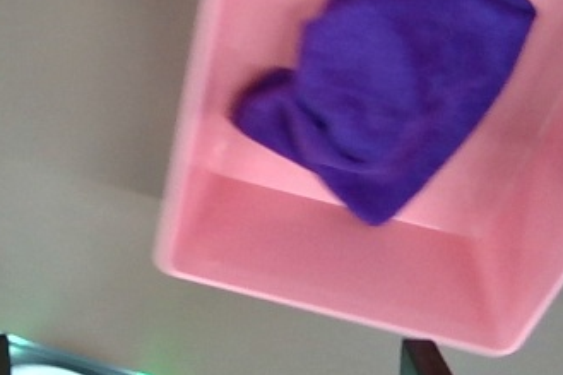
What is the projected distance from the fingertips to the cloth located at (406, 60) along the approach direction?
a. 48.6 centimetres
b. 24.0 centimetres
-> b. 24.0 centimetres
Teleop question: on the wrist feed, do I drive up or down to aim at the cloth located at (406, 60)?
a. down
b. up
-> b. up
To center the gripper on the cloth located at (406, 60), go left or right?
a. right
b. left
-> a. right
